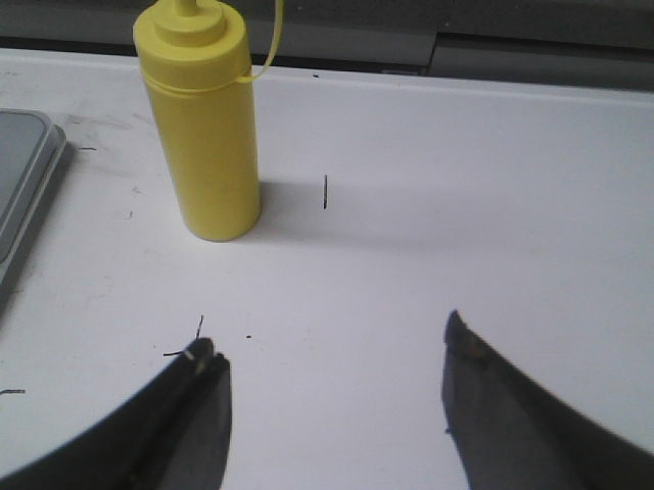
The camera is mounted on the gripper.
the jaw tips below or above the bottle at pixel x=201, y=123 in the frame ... below
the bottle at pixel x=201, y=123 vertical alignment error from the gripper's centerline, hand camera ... 3 centimeters up
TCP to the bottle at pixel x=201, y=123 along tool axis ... 20 centimeters
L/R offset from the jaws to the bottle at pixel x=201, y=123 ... 7 centimeters left
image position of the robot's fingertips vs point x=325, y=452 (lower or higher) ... higher
